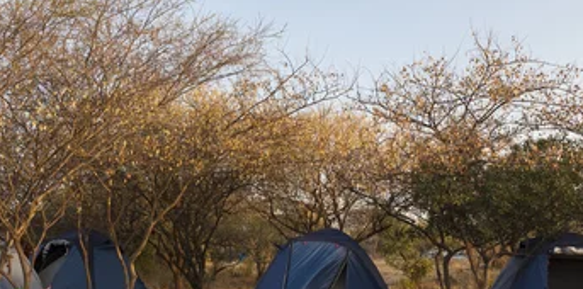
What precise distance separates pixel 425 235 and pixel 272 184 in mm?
4171

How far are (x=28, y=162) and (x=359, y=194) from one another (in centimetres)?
551

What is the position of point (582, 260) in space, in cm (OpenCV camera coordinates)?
(468, 190, 1123)

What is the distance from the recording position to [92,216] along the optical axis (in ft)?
43.8

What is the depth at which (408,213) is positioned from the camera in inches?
448

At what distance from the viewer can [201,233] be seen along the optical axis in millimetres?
15044

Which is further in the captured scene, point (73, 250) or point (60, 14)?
point (73, 250)

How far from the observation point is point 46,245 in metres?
13.9

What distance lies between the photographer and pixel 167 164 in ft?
37.6

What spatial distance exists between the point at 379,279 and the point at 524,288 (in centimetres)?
210

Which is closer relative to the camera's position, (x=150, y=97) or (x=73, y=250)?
(x=150, y=97)

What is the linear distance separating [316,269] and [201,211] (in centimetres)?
470

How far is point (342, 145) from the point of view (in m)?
12.6

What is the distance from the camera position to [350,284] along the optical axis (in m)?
10.4

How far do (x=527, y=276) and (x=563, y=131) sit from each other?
7.78ft

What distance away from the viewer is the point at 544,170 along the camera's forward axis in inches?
369

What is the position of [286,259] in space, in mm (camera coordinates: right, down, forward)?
(-88, 1823, 10513)

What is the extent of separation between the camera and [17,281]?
11.5 metres

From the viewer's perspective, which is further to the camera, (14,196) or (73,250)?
(73,250)

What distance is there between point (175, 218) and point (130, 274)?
1.78 meters

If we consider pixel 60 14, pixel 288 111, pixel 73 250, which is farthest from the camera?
pixel 73 250

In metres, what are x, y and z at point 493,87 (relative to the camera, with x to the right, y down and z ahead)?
(3.23, -0.91, 11.12)

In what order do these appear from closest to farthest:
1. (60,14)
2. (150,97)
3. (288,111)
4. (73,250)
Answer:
(60,14) → (150,97) → (288,111) → (73,250)
